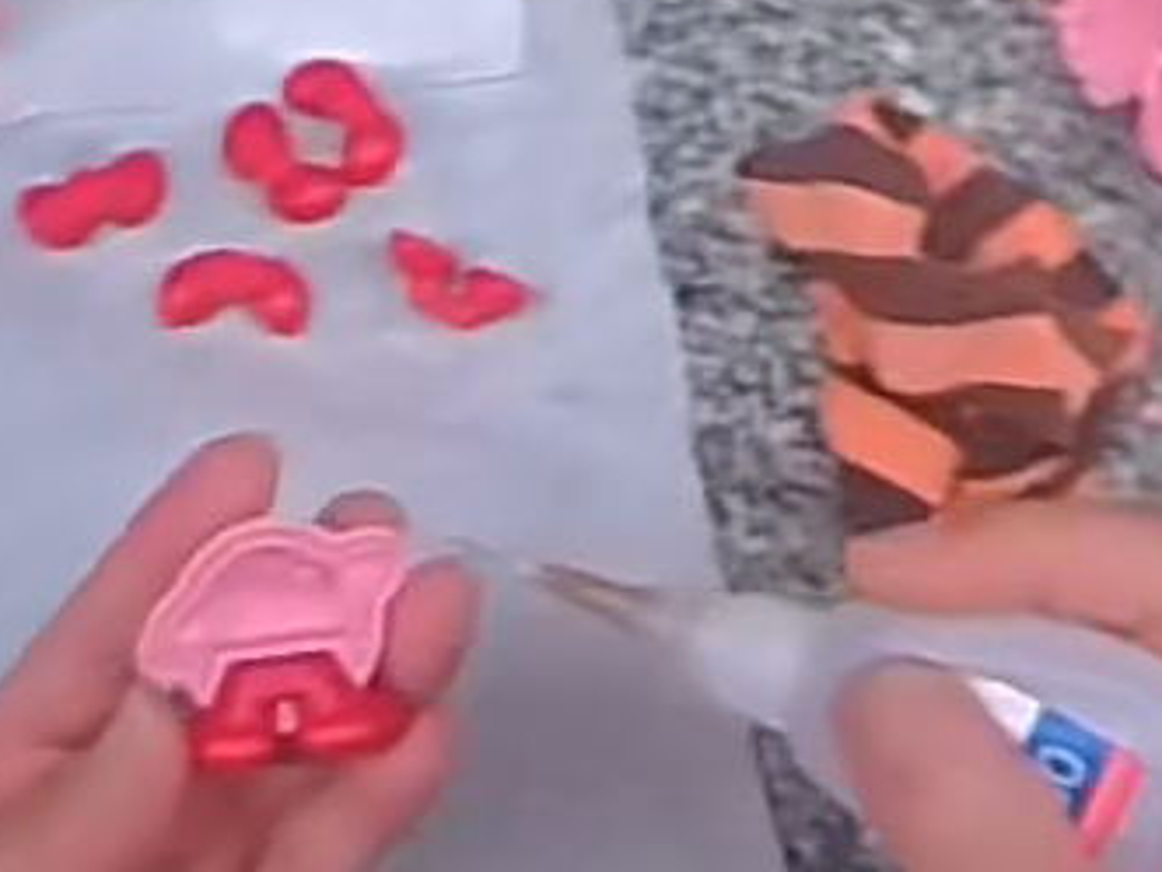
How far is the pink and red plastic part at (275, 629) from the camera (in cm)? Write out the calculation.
Endpoints: (136, 645), (386, 643)
Actual span ≈ 3.6 cm
Span in pixels = √((386 − 136)² + (645 − 643)²) = 250 px
Focal length ≈ 2230 px
Distance from the camera = focal length × actual span / span in pixels = 2230 × 3.6 / 250 = 32.1 cm
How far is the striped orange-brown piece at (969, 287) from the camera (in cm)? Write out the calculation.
Endpoints: (875, 94), (999, 499)
Actual span ≈ 8.8 cm
Span in pixels = √((999 − 875)² + (499 − 94)²) = 424 px
Distance from the camera = focal length × actual span / span in pixels = 2230 × 8.8 / 424 = 46.3 cm
